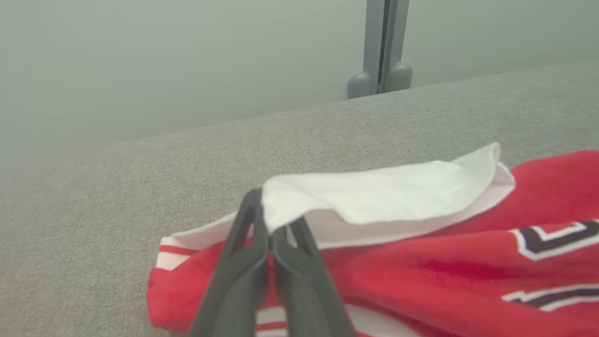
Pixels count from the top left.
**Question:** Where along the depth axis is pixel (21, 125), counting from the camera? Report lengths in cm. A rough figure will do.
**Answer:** roughly 57 cm

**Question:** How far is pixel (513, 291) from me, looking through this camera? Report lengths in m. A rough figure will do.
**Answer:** roughly 0.13 m

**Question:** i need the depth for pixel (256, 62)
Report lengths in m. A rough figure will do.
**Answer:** roughly 0.58 m

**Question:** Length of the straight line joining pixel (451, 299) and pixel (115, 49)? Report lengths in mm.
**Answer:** roughly 563 mm

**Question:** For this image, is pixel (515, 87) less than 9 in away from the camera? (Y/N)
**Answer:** N

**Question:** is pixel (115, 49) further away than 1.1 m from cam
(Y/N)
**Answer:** N

